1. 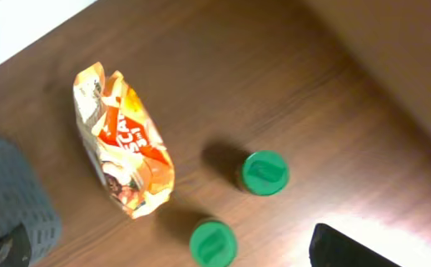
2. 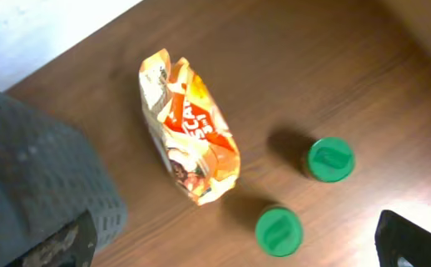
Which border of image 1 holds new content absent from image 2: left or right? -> Right
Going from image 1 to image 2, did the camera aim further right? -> No
